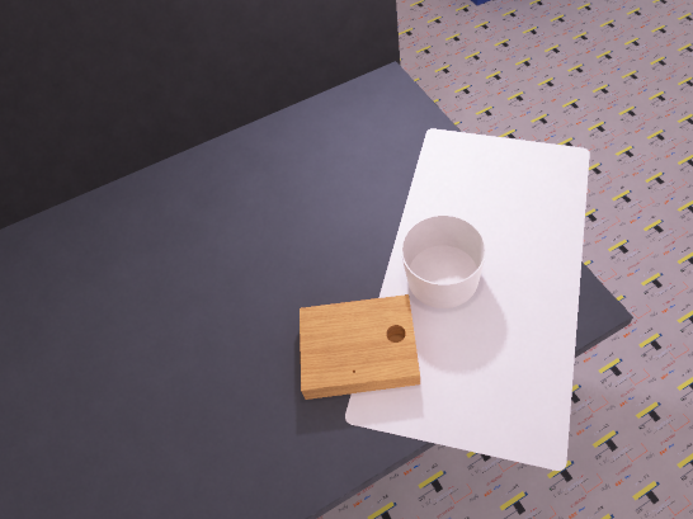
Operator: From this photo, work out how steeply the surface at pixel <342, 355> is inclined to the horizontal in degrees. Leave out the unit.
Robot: 0
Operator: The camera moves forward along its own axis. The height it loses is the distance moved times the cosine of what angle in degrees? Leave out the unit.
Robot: 34
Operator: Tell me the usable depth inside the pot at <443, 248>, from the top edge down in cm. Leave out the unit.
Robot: 8
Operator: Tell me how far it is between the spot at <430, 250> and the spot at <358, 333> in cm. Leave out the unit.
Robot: 21
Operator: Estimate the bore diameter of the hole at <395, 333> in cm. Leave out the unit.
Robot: 3
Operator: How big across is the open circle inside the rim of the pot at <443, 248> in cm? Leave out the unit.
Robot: 13
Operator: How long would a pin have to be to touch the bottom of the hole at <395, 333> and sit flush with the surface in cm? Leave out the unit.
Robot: 3
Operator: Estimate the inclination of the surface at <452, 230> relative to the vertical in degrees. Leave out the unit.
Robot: 4
